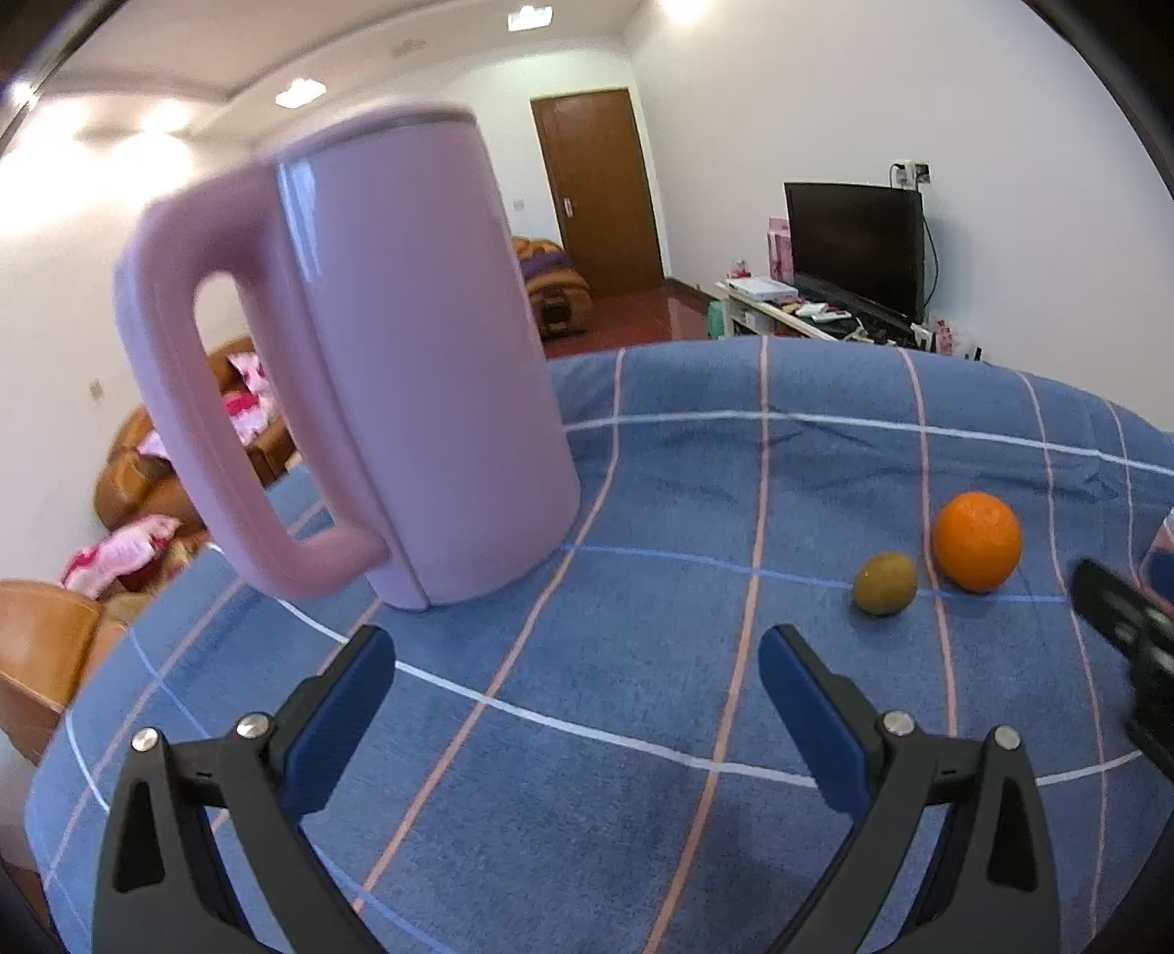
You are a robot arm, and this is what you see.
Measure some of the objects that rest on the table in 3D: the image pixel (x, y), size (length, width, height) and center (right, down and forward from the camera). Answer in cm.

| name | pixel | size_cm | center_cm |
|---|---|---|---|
| green round fruit | [886, 585] | [2.7, 1.7, 2.0] | [12.1, 4.4, 14.9] |

